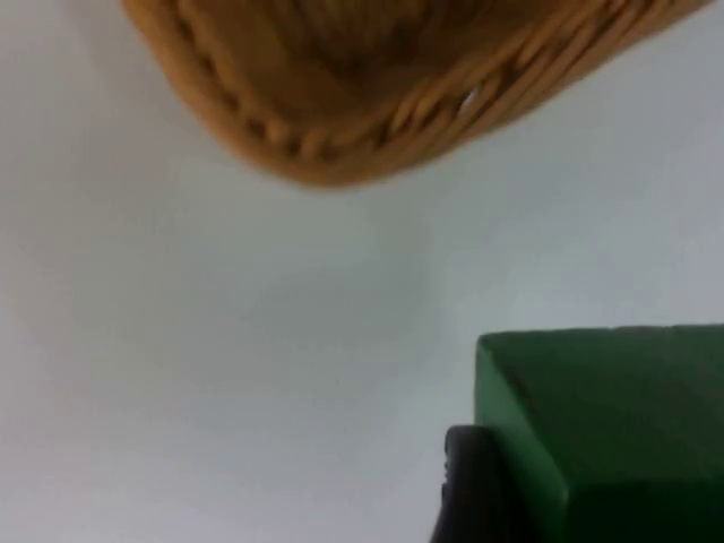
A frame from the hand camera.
Input: What's the camera depth reading for the point at (403, 192)?
Output: 215 mm.
Input: I'm wondering how far the point at (588, 339) is from the point at (403, 192).
Output: 110 mm.
Input: The point at (588, 339) vs the point at (545, 117): is the first one nearer the camera?
Output: Yes.
Input: the depth at the point at (359, 433)?
Output: 221 mm.
Input: Tell me the distance from the viewpoint to the point at (517, 235).
Output: 221 mm.
Input: Looking at this photo, what's the depth of the point at (651, 275)?
Output: 228 mm.
Input: Quick one: depth of the point at (130, 41)?
Output: 201 mm.
Input: Estimate the real-world distance between the point at (545, 117) and the point at (517, 235).
Output: 38 mm.
